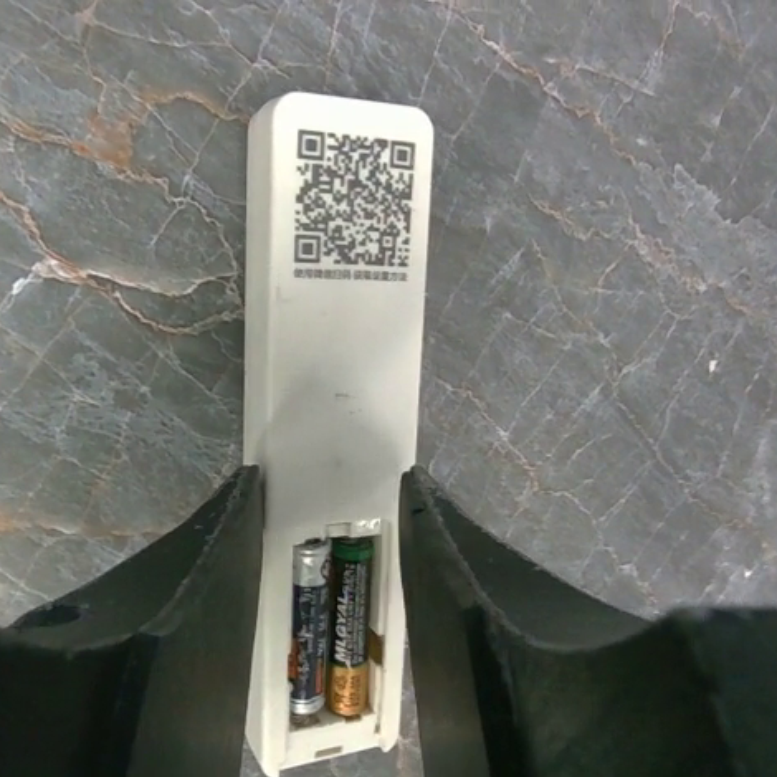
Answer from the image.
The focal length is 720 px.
fingertips → the long white remote control at (339, 149) (mm): 66
